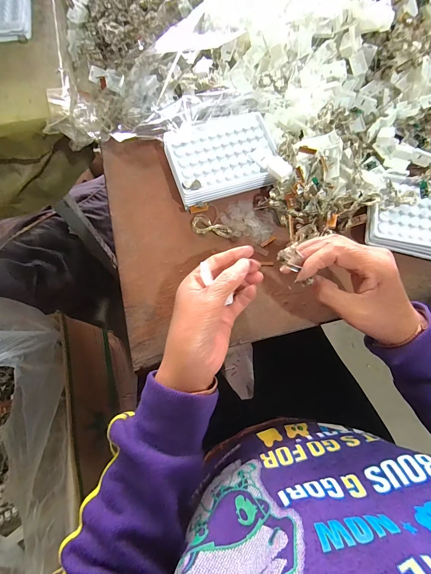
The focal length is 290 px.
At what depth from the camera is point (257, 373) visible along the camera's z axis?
0.598 m

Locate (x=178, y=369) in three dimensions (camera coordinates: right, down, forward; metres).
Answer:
(-0.030, 0.068, 0.248)

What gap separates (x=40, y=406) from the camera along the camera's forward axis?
1.387 ft

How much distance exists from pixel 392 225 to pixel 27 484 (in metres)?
0.571

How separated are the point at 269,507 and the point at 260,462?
0.037m

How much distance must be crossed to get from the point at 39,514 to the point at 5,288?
18.03 inches

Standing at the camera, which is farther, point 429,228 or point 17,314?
point 17,314

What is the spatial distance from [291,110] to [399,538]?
43.6 cm

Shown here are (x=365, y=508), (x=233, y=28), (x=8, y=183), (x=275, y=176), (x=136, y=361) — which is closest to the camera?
(x=365, y=508)

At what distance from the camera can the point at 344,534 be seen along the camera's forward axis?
0.197m

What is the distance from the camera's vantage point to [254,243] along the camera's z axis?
0.354m

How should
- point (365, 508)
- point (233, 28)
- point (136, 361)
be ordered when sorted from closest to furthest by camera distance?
point (365, 508) → point (136, 361) → point (233, 28)

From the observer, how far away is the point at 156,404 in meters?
0.241

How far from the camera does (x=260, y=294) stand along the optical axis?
0.332 metres

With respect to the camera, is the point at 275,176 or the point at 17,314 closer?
the point at 275,176

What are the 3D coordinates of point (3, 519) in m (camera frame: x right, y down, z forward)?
(-0.351, 0.383, 0.505)

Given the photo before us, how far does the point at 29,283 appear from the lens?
0.703m

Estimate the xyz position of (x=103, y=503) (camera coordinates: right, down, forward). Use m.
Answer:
(-0.089, 0.173, 0.242)

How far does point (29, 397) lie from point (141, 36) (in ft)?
1.660

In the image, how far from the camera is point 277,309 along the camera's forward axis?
1.082 ft

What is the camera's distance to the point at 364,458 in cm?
25.4

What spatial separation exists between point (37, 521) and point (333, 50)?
30.20 inches

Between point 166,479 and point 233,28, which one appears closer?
point 166,479
